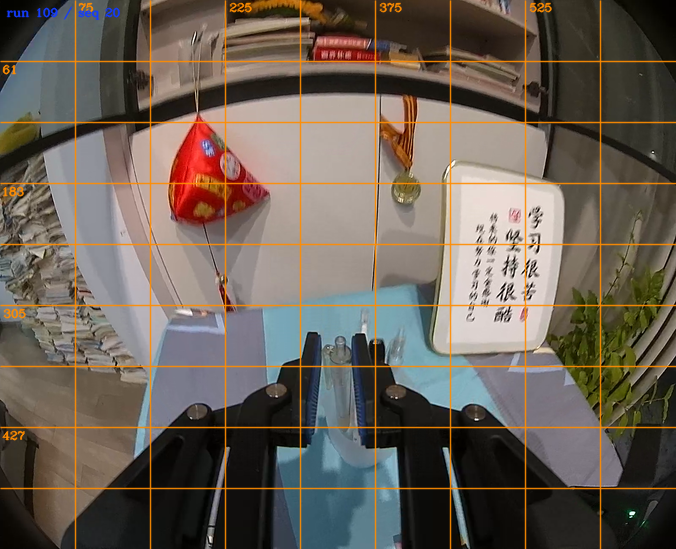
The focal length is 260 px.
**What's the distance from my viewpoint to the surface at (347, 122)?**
about 434 mm

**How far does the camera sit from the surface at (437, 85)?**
about 419 mm

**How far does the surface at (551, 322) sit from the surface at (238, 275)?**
about 974 mm

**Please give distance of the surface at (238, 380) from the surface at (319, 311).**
about 158 mm

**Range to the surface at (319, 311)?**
about 385 mm

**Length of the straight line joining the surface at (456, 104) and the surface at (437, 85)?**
about 63 mm

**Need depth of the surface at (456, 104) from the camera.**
about 441 mm

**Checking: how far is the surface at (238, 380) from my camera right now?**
about 283 mm

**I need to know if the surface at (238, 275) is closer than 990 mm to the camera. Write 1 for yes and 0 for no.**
1

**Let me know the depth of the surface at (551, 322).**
about 646 mm

